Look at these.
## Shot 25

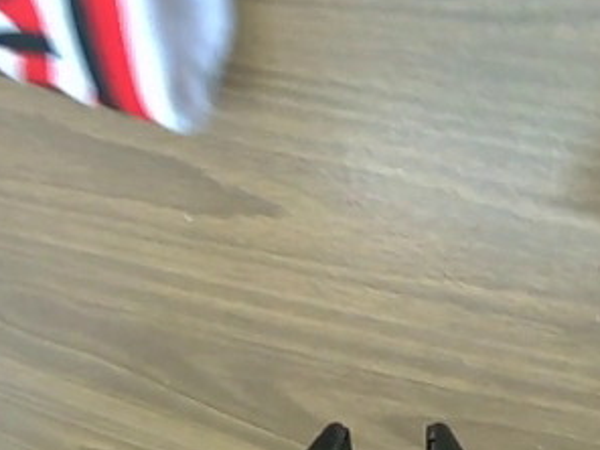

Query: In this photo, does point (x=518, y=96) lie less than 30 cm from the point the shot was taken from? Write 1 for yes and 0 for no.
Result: 1
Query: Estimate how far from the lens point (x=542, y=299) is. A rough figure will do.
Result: 19 cm
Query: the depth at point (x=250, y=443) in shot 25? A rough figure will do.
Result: 28 cm
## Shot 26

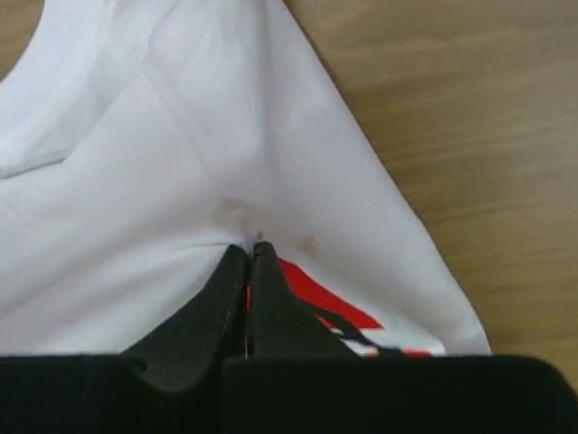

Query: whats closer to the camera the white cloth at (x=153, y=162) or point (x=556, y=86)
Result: point (x=556, y=86)
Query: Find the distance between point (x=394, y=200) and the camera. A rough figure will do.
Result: 25 cm
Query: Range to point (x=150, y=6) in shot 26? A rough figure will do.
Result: 23 cm
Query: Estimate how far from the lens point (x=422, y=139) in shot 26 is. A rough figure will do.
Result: 24 cm
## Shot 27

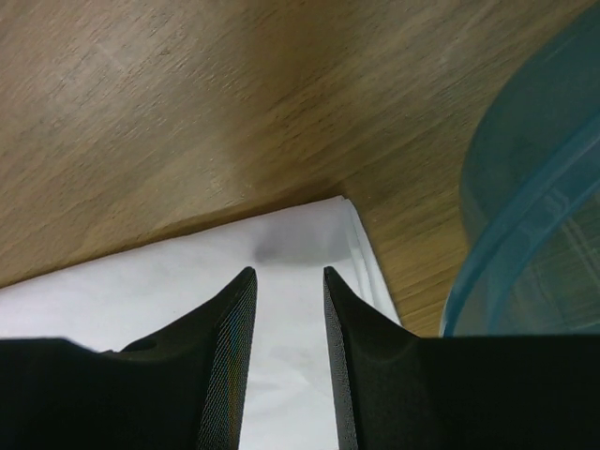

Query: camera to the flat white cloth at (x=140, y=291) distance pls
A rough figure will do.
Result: 18 cm
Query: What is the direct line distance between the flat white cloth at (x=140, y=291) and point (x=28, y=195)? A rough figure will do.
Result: 6 cm
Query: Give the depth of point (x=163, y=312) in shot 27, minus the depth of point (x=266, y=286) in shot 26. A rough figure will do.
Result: 8 cm
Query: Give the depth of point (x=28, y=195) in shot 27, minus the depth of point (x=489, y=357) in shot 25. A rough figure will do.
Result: -6 cm
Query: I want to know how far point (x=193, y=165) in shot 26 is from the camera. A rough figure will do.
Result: 26 cm
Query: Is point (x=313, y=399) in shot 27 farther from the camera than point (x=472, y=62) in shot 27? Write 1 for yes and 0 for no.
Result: 1
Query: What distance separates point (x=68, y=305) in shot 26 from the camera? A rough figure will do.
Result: 30 cm
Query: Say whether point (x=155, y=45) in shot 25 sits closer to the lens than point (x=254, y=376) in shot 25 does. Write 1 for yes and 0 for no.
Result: 1
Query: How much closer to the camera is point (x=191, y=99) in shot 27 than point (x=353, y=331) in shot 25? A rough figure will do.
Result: 11 cm
